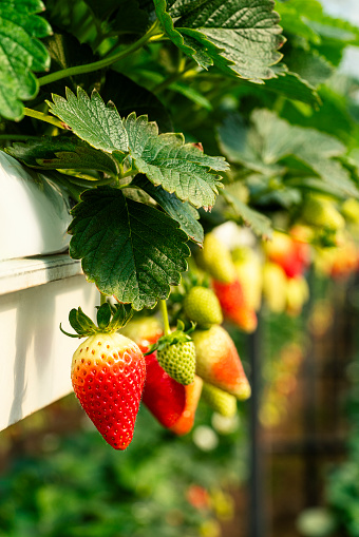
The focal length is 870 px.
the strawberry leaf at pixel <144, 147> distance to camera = 33.3 centimetres.
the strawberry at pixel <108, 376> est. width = 3.1 centimetres.
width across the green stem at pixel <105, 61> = 0.3 centimetres.
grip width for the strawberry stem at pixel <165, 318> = 0.2 centimetres.
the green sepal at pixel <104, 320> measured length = 3.0 centimetres.
